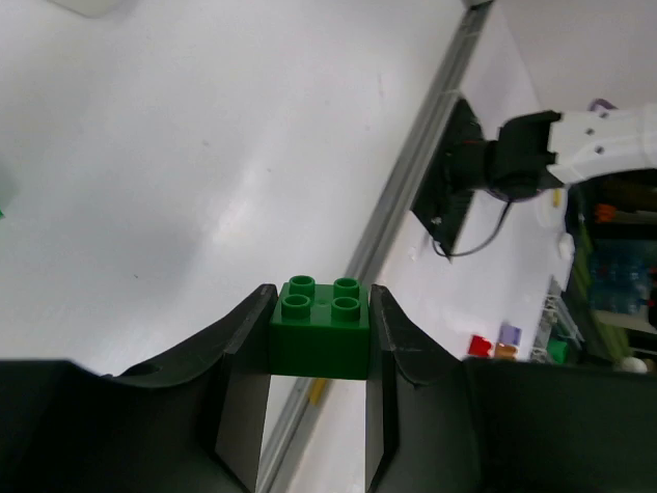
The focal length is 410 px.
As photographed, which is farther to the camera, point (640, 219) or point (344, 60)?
point (640, 219)

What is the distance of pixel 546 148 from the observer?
1.414ft

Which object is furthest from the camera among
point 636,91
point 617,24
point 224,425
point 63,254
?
point 636,91

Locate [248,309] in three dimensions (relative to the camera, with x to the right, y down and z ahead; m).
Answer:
(-0.023, 0.018, 0.117)

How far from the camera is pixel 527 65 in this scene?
27.39 inches

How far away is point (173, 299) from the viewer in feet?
1.011

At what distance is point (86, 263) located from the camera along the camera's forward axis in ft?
0.873

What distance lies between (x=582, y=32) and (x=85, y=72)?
0.675 meters

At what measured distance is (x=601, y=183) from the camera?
3844mm

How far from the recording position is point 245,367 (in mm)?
102

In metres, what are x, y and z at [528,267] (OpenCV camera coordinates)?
(0.382, 0.040, 0.773)

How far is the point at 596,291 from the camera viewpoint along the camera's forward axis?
152.24 inches

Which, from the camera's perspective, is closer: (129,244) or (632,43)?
(129,244)

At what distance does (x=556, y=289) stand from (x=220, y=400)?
948mm

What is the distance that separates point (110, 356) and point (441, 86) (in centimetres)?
49.5

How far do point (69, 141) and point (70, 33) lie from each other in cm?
6.7

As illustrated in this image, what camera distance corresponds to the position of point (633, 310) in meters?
3.702

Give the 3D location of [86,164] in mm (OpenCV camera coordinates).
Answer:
(-157, -53, 263)

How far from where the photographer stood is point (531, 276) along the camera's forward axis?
0.788 meters

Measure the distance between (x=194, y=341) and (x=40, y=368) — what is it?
5.6 centimetres

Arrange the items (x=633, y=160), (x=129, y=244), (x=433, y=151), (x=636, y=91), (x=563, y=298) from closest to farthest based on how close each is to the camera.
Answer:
(x=129, y=244) < (x=633, y=160) < (x=433, y=151) < (x=636, y=91) < (x=563, y=298)

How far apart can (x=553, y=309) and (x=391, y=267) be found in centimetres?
55.6

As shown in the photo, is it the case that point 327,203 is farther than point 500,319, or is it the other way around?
point 500,319
